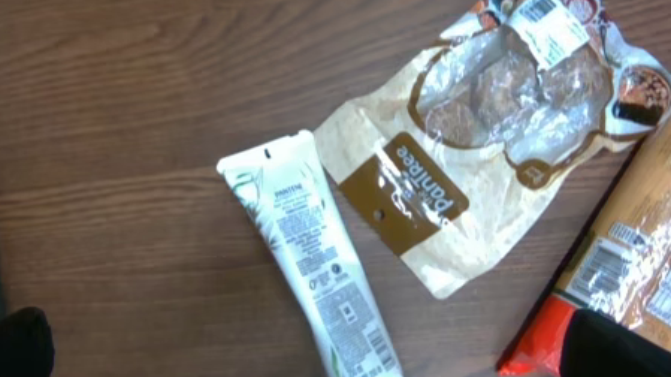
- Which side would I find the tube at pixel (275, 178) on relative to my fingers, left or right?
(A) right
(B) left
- (B) left
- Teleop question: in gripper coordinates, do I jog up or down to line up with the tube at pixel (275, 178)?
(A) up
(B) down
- (B) down
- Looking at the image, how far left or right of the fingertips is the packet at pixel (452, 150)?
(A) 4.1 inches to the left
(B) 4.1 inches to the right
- (B) 4.1 inches to the right
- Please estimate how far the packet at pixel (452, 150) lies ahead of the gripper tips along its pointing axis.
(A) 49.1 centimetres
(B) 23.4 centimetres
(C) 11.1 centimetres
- (B) 23.4 centimetres
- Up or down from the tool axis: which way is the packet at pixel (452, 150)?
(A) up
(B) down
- (B) down
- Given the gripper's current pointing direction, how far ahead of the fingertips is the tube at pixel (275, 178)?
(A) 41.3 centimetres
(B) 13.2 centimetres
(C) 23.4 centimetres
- (C) 23.4 centimetres
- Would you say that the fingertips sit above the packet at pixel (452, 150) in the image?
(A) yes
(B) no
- (B) no
